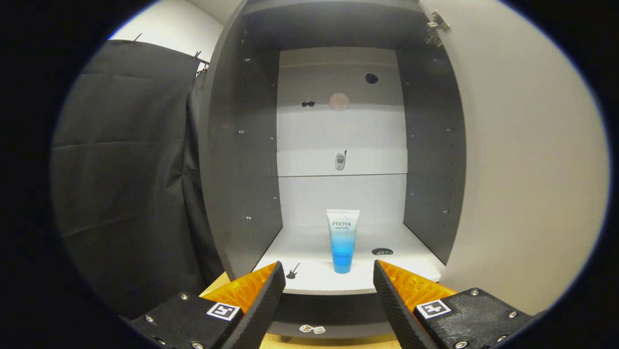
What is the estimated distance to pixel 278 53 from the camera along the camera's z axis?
1.537 feet

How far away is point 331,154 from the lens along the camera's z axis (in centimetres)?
49.9

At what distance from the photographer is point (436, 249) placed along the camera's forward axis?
0.973 feet

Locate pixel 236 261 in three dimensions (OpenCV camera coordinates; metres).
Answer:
(-0.122, 0.156, 0.266)

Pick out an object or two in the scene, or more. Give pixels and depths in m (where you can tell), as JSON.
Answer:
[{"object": "metal hinge", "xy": [437, 23]}, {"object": "tube", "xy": [343, 240], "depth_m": 0.286}, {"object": "cabinet", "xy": [233, 158], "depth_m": 0.293}]

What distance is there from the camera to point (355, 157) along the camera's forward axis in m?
0.492

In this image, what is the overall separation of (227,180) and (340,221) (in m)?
0.190

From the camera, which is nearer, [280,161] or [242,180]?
[242,180]

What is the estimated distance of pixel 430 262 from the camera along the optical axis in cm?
28.0

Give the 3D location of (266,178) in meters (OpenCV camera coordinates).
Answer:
(-0.099, 0.009, 0.438)

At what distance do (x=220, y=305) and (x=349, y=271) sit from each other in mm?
290

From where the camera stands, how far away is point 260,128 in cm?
40.2

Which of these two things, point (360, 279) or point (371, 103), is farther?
point (371, 103)

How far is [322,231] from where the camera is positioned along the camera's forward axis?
481 mm

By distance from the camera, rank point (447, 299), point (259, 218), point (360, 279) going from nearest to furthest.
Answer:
point (447, 299), point (360, 279), point (259, 218)

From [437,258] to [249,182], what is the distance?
410 millimetres

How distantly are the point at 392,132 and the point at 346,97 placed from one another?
0.166 metres

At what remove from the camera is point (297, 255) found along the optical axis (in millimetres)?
370
